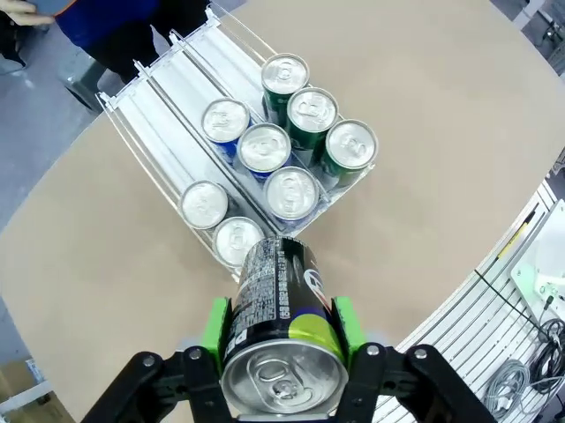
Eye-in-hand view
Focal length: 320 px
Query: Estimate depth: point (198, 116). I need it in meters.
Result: About 0.457 meters.
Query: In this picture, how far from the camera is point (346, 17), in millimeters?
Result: About 473 millimeters.
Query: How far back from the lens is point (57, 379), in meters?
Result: About 0.423 meters.
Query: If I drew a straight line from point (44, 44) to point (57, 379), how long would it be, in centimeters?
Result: About 222.3 centimeters.
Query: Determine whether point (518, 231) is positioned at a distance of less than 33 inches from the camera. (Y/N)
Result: Y.
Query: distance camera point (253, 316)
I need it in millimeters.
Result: About 122 millimeters.
